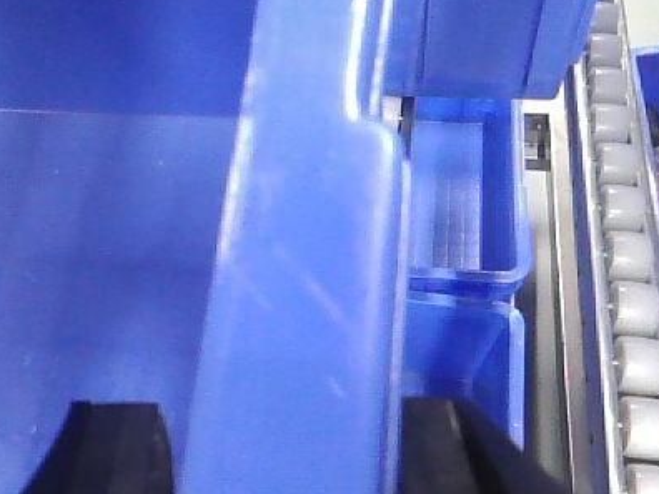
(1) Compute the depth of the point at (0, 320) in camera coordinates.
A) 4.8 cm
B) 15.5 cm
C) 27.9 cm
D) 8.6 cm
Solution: C
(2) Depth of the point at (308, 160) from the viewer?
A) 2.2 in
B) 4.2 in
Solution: B
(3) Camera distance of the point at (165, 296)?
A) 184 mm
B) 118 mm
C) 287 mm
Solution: C
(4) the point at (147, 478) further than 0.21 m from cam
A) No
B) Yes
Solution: A
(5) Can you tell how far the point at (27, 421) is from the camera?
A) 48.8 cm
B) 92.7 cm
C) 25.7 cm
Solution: C
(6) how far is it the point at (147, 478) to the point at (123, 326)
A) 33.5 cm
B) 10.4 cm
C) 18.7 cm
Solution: C
